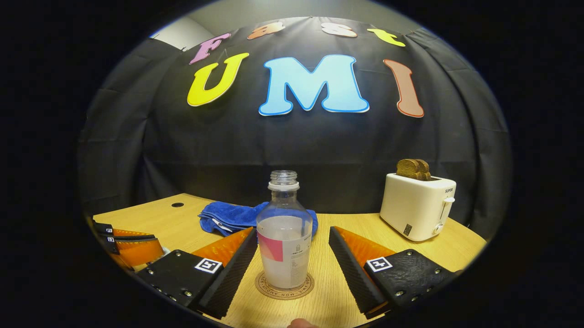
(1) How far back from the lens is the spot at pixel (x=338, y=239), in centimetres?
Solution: 11.6
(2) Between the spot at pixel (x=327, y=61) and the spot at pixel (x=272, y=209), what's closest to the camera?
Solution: spot at pixel (x=272, y=209)
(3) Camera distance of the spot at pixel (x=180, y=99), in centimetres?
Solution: 52.7
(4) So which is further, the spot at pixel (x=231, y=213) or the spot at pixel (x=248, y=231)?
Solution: spot at pixel (x=231, y=213)
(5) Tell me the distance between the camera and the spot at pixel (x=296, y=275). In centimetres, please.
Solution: 13.0
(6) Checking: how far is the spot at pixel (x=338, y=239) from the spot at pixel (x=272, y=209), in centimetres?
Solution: 7.1
